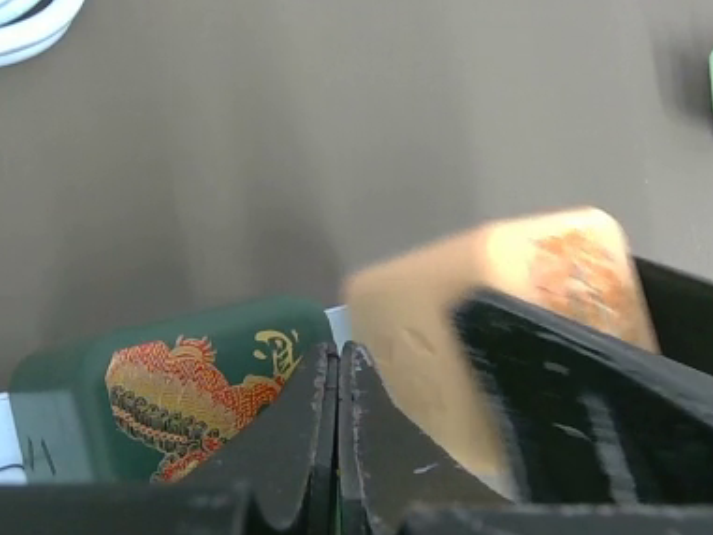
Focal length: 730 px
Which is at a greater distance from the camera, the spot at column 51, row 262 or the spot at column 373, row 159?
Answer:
spot at column 373, row 159
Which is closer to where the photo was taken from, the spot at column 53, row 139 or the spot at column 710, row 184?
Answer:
spot at column 53, row 139
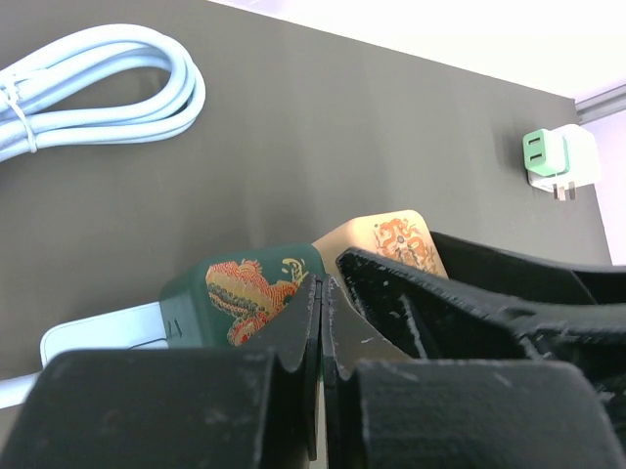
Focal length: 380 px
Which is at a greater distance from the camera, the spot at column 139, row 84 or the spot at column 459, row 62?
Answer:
spot at column 459, row 62
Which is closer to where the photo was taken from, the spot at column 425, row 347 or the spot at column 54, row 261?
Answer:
spot at column 425, row 347
